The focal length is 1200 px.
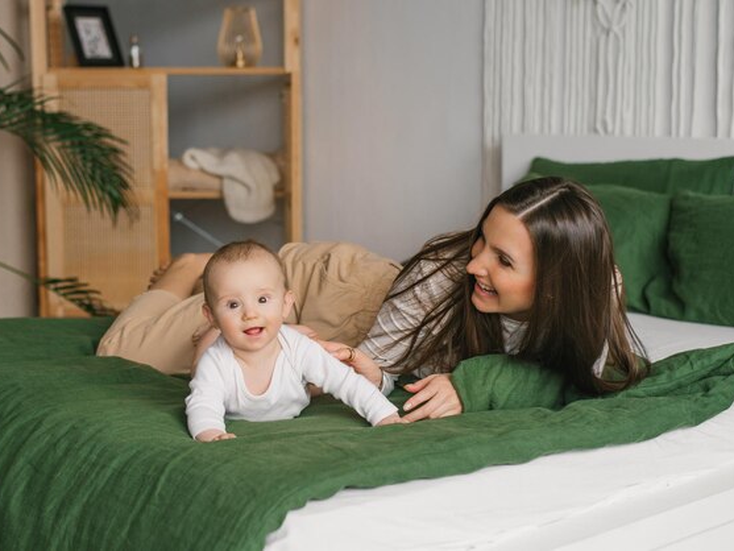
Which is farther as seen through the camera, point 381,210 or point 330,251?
point 381,210

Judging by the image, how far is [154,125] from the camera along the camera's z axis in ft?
15.8

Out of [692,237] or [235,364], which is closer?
[235,364]

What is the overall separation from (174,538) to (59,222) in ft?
11.6

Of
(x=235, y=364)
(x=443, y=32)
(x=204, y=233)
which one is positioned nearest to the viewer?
(x=235, y=364)

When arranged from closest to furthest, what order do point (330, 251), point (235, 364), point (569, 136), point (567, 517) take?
point (567, 517) → point (235, 364) → point (330, 251) → point (569, 136)

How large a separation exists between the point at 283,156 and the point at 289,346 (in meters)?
3.19

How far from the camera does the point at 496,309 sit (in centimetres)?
205

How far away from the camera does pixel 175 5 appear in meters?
5.99

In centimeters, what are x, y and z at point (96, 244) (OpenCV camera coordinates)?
(-109, -12, 483)

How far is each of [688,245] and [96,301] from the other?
7.95ft

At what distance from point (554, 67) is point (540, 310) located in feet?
7.08

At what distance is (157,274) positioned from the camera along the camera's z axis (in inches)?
117

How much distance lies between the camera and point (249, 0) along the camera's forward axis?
5798mm

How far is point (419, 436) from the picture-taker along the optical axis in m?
1.67

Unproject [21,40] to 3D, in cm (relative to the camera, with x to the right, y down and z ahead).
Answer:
(-141, -96, 490)

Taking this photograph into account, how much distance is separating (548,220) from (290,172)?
3066mm

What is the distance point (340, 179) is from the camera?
17.3 ft

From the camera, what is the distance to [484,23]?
435 centimetres

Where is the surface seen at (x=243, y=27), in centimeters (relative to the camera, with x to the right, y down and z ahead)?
(-51, -102, 495)

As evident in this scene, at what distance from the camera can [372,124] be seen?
504cm

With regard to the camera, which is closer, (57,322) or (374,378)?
(374,378)

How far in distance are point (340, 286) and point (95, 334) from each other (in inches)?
22.9
